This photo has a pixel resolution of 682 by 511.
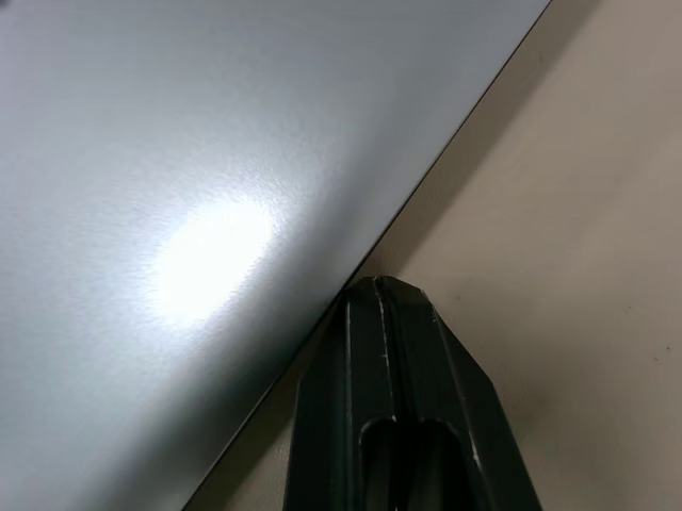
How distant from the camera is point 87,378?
0.255ft

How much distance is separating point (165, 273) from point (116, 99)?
35 mm

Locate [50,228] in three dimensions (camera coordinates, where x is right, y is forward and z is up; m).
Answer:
(-0.055, 0.079, 0.005)

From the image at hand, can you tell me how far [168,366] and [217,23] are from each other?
0.067 meters

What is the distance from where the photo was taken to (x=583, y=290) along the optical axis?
10.3 cm

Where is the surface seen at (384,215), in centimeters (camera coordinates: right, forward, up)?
(0.9, 8.4, 0.8)

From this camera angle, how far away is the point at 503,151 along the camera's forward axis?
10.3 cm

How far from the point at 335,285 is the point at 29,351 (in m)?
0.058

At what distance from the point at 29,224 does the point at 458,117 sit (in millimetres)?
87

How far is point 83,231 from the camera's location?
0.263 ft

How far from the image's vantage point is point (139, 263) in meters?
0.080

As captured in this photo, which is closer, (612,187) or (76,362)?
(76,362)

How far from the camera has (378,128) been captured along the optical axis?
84 mm

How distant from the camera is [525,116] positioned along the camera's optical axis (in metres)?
0.105

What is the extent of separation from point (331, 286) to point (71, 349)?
0.051 m

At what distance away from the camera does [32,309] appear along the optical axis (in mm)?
78

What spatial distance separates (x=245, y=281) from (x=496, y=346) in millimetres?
62

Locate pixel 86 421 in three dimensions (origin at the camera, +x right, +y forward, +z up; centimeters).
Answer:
(-4.7, 7.7, -3.1)

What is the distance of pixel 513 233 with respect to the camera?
103 millimetres
